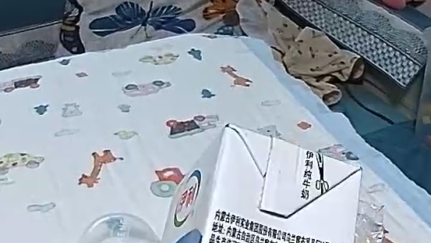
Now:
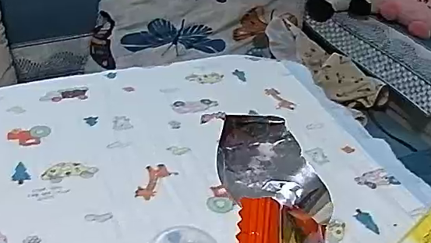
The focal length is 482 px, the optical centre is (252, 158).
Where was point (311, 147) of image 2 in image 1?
[264, 124]
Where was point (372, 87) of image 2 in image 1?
[347, 60]
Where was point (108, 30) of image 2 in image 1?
[77, 16]
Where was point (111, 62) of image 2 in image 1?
[80, 48]
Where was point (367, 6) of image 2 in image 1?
out of view
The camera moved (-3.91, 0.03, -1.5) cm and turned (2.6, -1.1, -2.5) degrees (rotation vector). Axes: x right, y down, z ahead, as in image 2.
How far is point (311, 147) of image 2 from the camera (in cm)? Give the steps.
Match in image 1: (264, 124)
Lens distortion: small
Corrected for the turn = (264, 124) rotated by (-2.6, 1.1, 2.5) degrees = (274, 147)
Parallax in x = 274 - 311 = -37 px
Pixels from centre = 274 - 252 = 22 px
Depth = (focal length * move right - pixels from centre * move ahead) / parallax = (482 * (-3.91) - 22 * (-1.5)) / (-37) = (-1884.62 - (-33)) / (-37) = -1851.62 / (-37) = 50.0 cm
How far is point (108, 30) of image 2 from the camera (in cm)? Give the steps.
Match in image 1: (77, 16)
Lens distortion: too large to triangulate
Depth by eye ~ 115.2 cm
